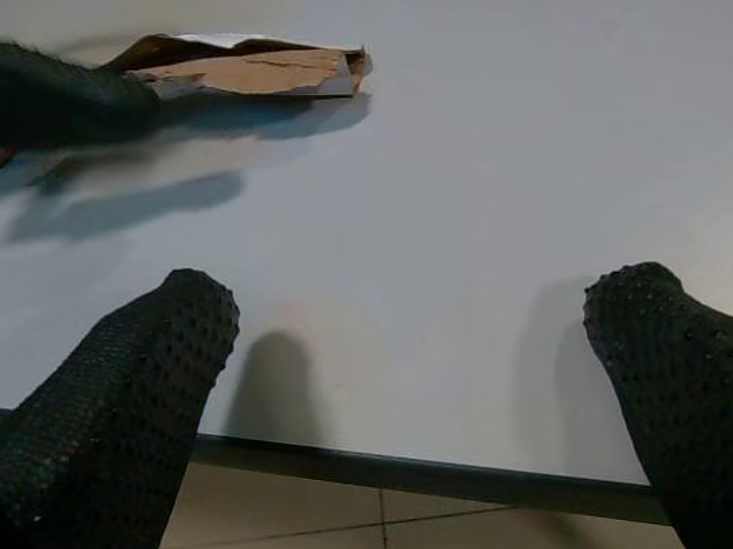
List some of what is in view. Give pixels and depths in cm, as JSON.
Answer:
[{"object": "scrap", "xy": [256, 66], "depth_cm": 16.0}]

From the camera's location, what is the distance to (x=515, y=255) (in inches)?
4.33

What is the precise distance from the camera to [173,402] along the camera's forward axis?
0.09 metres

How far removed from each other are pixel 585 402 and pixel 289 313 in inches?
2.18

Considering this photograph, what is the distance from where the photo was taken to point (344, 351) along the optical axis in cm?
11.4

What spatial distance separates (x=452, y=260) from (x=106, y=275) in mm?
77

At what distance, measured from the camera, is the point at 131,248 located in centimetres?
13.2

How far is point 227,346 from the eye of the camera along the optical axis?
0.333 feet

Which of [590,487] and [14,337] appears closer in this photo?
[590,487]

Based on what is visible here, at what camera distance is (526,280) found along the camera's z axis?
4.18 inches

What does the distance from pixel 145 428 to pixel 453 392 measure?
0.185ft

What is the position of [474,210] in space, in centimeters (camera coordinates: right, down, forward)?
(2.3, -1.4, 11.7)

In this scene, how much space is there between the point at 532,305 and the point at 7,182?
0.16 metres

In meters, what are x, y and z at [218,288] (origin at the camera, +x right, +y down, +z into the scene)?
(-0.027, 0.003, 0.104)

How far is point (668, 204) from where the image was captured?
12.3 centimetres

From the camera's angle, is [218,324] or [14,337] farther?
[14,337]

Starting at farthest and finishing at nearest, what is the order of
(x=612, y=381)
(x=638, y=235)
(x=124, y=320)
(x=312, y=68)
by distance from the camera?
1. (x=312, y=68)
2. (x=638, y=235)
3. (x=612, y=381)
4. (x=124, y=320)

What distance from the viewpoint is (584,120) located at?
0.14 m
